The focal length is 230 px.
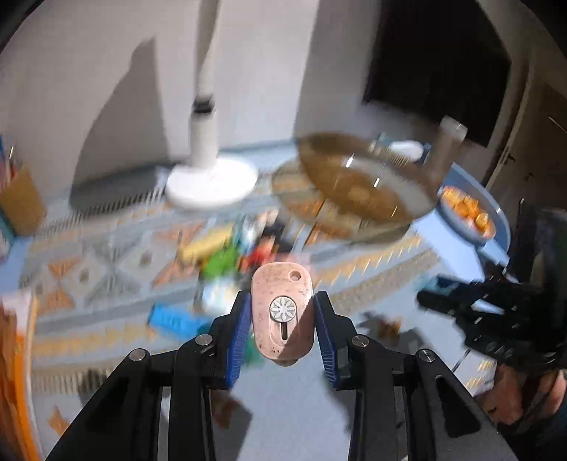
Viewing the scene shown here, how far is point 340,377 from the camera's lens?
66 millimetres

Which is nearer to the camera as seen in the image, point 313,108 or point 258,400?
point 258,400

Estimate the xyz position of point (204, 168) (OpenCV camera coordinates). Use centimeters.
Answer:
(-13.9, -11.0, 37.2)

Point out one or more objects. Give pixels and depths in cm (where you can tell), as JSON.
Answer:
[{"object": "tumbler", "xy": [448, 149], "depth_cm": 39.8}, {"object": "blue patterned tablecloth", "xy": [100, 266], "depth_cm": 22.3}, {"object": "brown glass bowl", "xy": [364, 185]}, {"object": "pencil holder", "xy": [15, 200]}]

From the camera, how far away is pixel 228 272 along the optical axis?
237 mm

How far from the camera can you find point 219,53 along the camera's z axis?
0.299m

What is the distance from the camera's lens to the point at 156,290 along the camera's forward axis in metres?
0.220

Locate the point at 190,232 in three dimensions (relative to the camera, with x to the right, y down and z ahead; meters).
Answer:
(-0.127, 0.003, 0.289)

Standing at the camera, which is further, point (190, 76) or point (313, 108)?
point (313, 108)

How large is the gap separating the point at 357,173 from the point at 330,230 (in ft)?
0.684

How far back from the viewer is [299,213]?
0.347m

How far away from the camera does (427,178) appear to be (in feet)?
1.231

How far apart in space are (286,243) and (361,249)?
0.386 ft

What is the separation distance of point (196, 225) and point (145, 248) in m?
0.081

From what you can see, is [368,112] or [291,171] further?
[368,112]

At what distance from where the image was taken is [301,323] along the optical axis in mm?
114

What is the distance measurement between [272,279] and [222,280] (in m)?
0.118

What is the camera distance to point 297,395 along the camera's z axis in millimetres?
165
